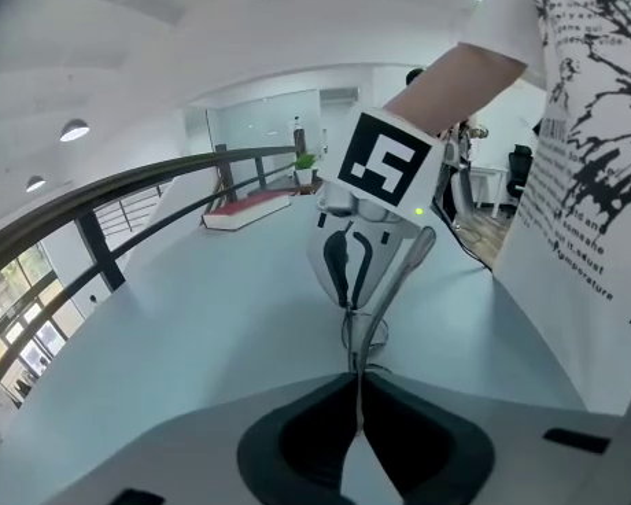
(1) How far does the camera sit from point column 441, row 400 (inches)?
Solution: ~4.7in
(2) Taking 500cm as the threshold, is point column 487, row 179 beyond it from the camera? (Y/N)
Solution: N
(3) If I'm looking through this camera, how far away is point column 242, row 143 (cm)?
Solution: ~492.2cm
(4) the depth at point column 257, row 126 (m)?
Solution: ~4.779m
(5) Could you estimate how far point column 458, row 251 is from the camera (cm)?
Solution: ~33.1cm
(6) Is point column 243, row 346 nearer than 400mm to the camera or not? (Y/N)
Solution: Y
